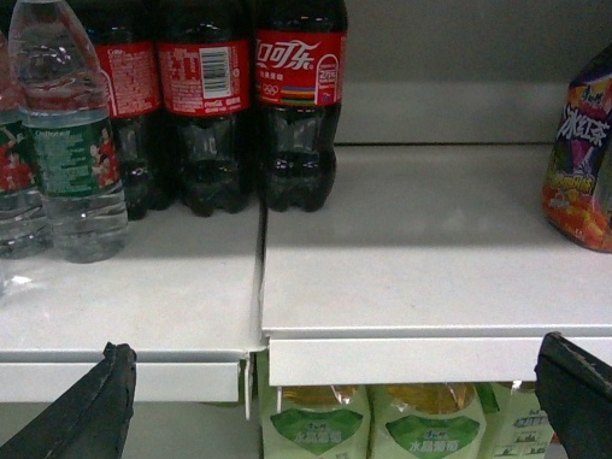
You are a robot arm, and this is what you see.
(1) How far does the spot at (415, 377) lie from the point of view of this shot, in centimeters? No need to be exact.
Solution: About 32 centimeters.
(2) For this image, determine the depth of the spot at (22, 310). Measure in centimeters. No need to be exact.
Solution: About 34 centimeters.
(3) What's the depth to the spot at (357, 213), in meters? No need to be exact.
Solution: About 0.46 meters.
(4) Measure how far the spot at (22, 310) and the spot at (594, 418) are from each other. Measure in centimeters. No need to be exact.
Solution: About 36 centimeters.
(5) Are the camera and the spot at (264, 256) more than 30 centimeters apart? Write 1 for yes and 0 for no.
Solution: 1
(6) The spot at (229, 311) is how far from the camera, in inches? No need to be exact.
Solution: About 14 inches.
